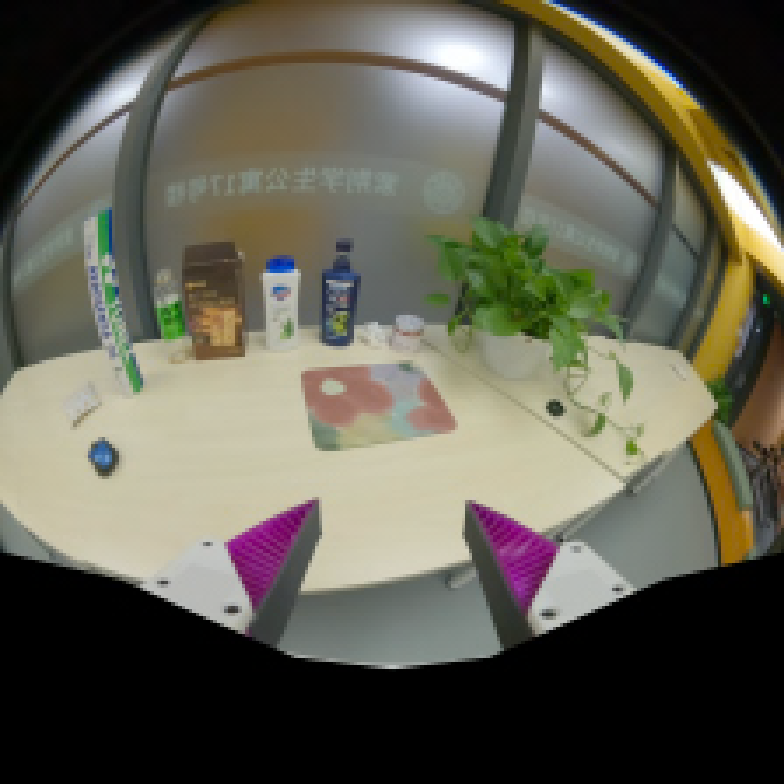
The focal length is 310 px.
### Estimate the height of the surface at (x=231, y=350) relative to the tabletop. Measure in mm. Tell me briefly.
Relative to the tabletop, the height of the surface at (x=231, y=350) is 20 mm.

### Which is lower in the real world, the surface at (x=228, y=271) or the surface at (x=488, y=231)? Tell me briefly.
The one that's lower is the surface at (x=228, y=271).

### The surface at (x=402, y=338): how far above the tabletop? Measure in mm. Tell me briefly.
Measured up from the tabletop, the surface at (x=402, y=338) is at 41 mm.

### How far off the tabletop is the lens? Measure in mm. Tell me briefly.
The camera is 378 mm above the tabletop.

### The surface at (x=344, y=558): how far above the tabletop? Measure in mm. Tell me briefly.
Relative to the tabletop, the height of the surface at (x=344, y=558) is 0 mm.

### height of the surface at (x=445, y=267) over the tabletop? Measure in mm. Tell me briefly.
The surface at (x=445, y=267) is 209 mm above the tabletop.

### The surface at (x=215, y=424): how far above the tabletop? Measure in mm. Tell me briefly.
The surface at (x=215, y=424) is 0 mm above the tabletop.

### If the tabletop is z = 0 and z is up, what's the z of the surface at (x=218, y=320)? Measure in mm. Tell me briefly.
The surface at (x=218, y=320) is 95 mm above the tabletop.

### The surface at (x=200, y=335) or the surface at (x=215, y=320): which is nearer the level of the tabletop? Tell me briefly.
The one that's lower is the surface at (x=200, y=335).

